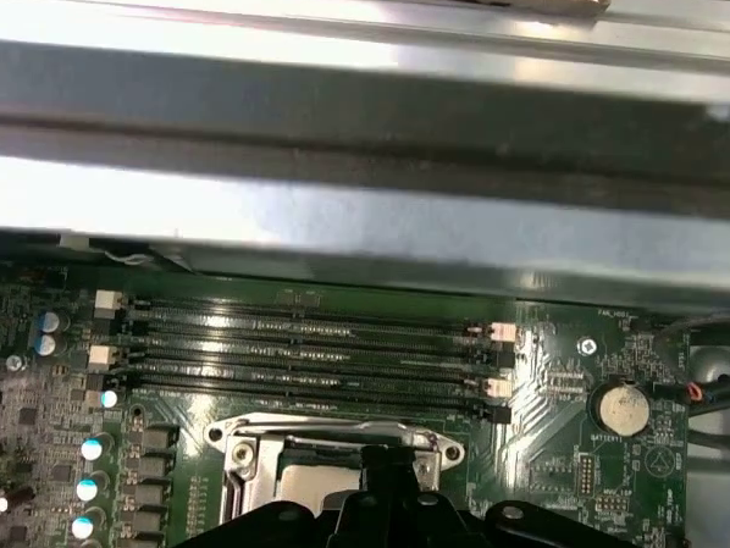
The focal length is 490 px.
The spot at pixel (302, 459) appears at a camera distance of 18.4 centimetres.
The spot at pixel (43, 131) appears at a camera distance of 4.7 centimetres.
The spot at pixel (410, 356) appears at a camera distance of 19.3 centimetres.
